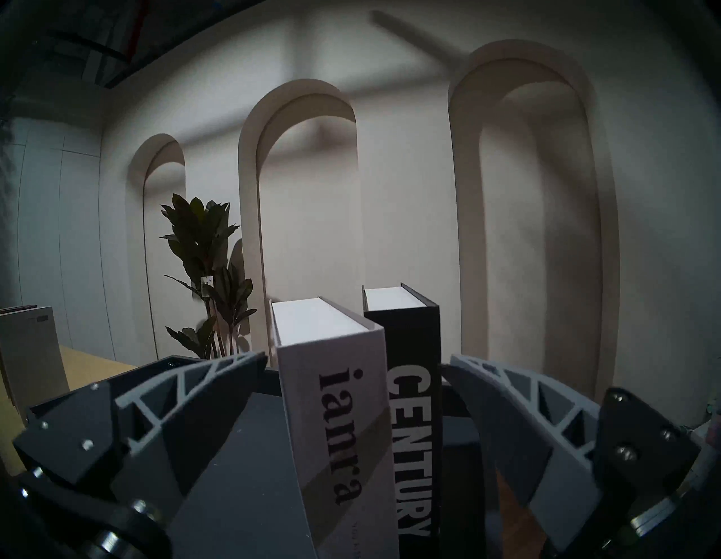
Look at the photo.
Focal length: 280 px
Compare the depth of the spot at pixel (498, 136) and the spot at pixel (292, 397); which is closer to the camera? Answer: I'd say the spot at pixel (292, 397).
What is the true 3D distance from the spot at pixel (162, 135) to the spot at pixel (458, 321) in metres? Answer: 2.53 metres
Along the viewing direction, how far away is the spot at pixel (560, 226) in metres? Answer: Somewhere near 1.35 metres.
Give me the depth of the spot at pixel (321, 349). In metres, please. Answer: Roughly 0.11 metres.
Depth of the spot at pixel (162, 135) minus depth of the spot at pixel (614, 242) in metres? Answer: It's 0.76 metres farther away.
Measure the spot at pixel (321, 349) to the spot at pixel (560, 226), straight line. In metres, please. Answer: About 1.69 metres apart.
